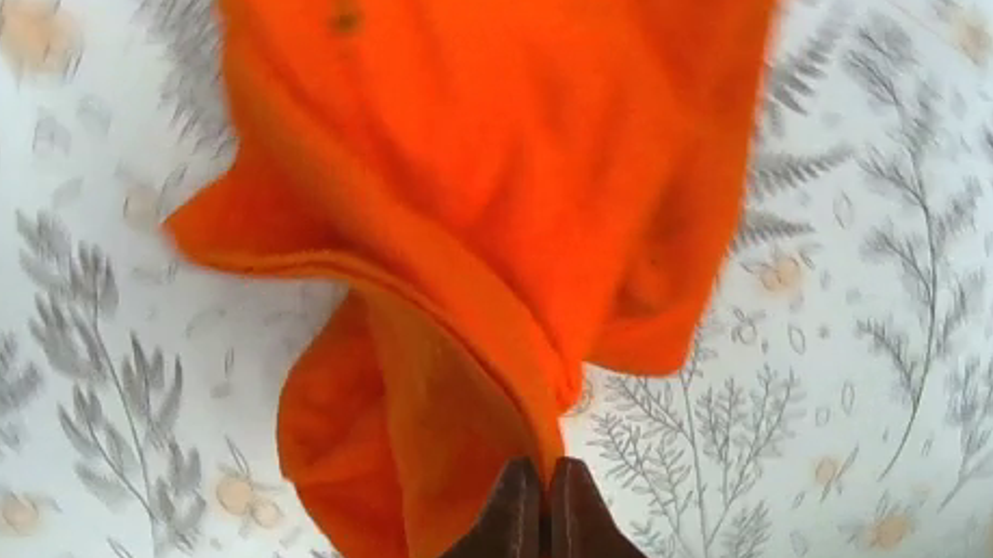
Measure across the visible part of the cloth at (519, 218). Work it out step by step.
Real size ≈ 15.8 cm
Edges: (169, 218), (736, 218)
Size in the image = 736 - 169 = 567 px
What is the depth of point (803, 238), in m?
0.278
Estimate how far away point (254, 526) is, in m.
0.266
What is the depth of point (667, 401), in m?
0.286
